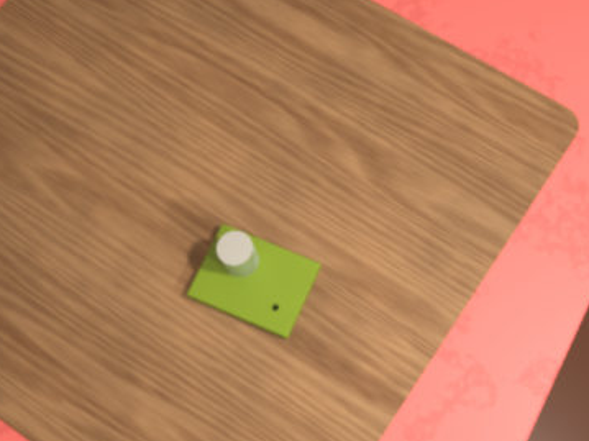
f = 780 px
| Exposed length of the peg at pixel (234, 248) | 2.6 centimetres |
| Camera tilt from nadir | 21° |
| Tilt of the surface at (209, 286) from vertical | 90° |
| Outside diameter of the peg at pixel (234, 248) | 2.2 centimetres |
